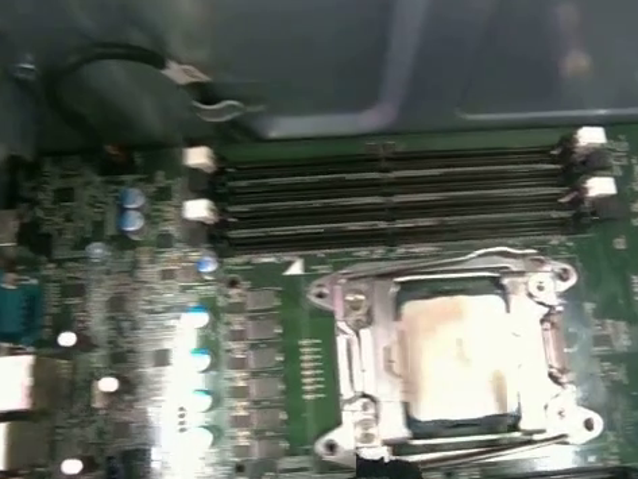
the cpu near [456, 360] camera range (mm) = 186
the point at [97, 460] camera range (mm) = 182
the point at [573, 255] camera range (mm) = 204
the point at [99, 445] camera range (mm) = 187
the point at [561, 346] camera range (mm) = 189
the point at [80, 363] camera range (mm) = 195
